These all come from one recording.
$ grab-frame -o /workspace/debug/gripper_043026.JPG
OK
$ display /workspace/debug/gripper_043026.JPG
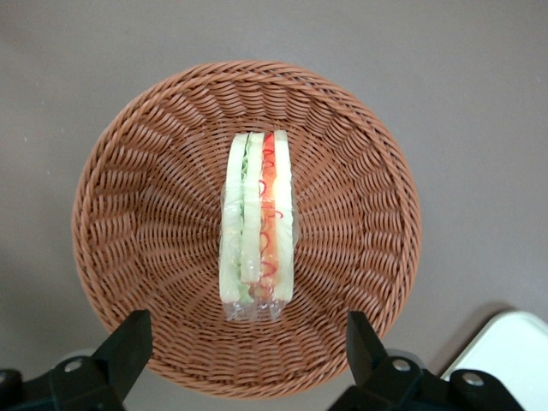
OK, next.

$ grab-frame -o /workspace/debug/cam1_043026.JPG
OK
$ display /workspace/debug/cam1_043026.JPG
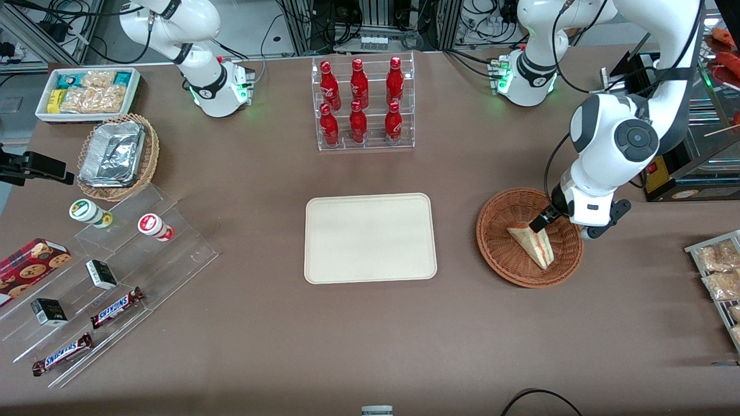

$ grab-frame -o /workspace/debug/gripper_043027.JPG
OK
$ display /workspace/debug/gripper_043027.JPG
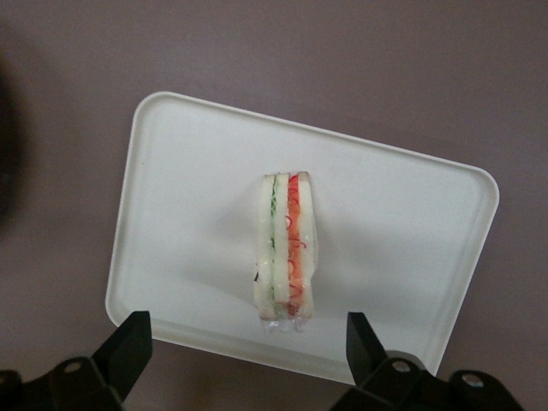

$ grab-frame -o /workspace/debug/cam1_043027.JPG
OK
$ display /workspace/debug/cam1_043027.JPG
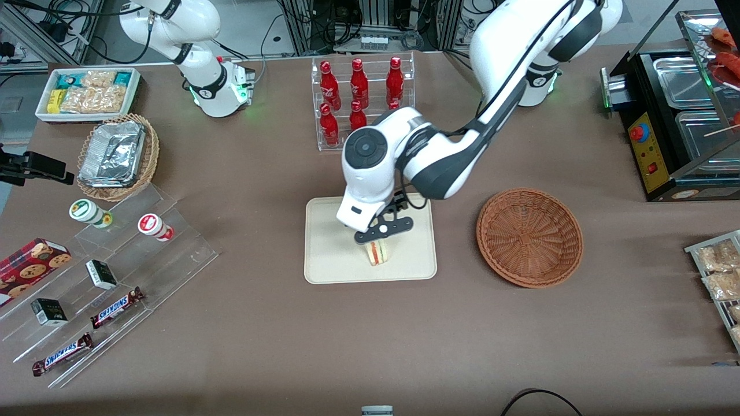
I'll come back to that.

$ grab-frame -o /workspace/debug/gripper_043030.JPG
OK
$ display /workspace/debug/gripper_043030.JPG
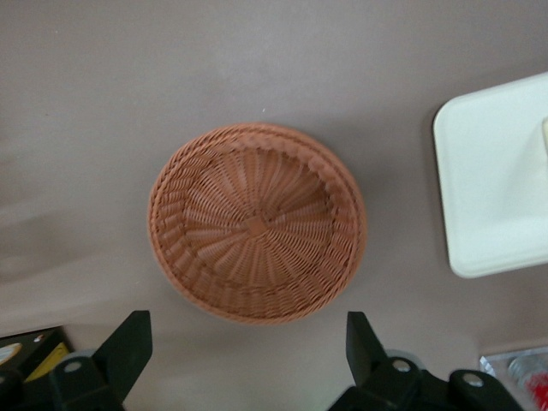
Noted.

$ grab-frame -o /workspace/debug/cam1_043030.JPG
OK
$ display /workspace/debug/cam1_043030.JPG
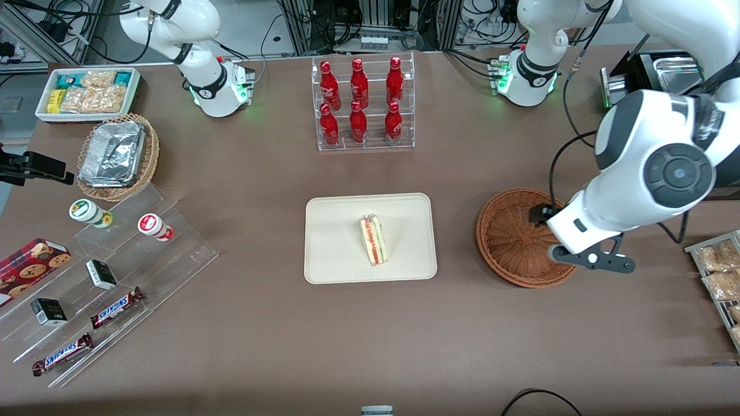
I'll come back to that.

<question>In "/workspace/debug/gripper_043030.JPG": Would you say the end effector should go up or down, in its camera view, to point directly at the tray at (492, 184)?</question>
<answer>Looks like up.</answer>
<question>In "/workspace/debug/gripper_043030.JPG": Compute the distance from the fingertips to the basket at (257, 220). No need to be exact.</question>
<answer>I estimate 32 cm.</answer>
